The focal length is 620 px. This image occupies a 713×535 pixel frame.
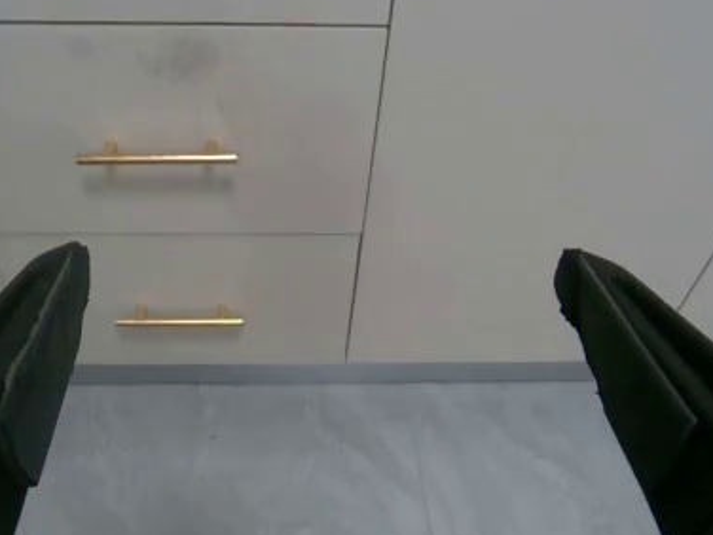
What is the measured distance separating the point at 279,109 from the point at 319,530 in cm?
51.8

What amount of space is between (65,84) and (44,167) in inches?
4.08

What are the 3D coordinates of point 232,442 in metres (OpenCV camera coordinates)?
(-0.169, 0.238, 0.821)

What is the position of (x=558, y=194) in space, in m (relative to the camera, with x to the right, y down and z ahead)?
(0.226, -0.083, 0.735)

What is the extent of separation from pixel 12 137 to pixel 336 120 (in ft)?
1.070

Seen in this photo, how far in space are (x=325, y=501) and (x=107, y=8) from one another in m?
0.625

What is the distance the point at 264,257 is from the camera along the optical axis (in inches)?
29.41

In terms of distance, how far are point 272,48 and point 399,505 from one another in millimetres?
586

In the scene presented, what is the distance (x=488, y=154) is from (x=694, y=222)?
279mm

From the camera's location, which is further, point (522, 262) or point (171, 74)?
point (522, 262)

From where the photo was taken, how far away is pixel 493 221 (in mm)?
756

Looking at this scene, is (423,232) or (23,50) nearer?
(23,50)

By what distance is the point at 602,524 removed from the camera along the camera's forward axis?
0.844 m

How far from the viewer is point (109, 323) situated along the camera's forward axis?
2.618 feet

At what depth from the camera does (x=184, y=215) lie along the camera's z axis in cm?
68.7

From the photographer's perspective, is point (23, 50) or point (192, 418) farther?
point (192, 418)

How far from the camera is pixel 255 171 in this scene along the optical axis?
65.7 cm

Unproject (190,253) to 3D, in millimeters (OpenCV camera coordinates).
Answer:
(-200, -17, 727)

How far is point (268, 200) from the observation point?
0.687m

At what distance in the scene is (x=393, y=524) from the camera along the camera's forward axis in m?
0.800

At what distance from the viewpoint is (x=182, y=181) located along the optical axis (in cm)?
65.3
